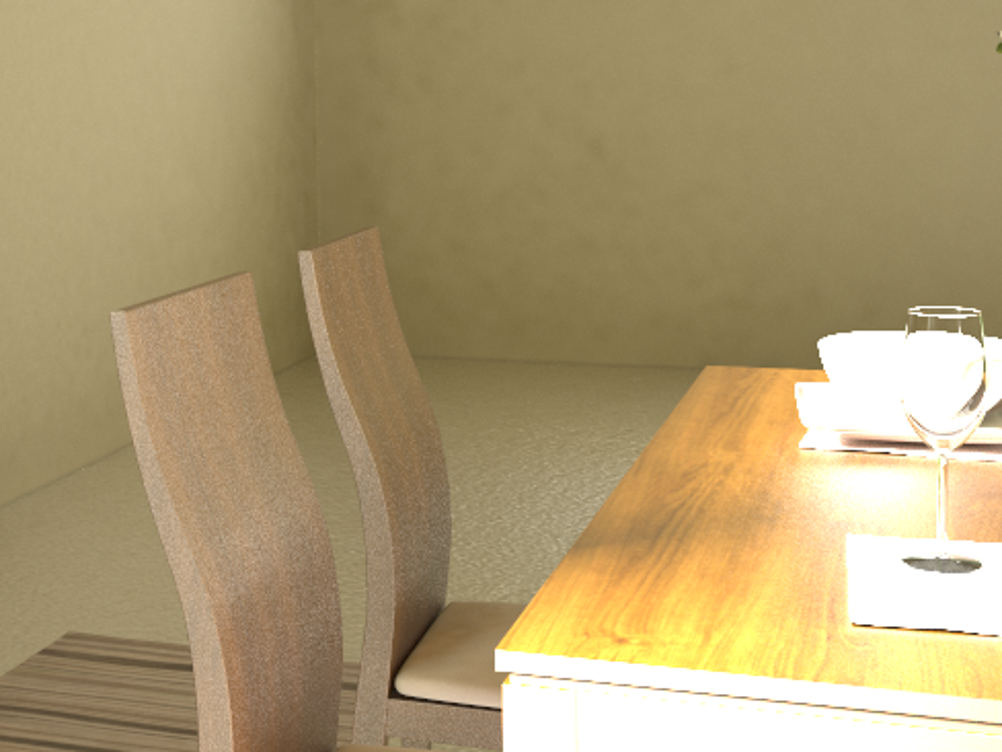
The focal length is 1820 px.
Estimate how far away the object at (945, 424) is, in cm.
164.7
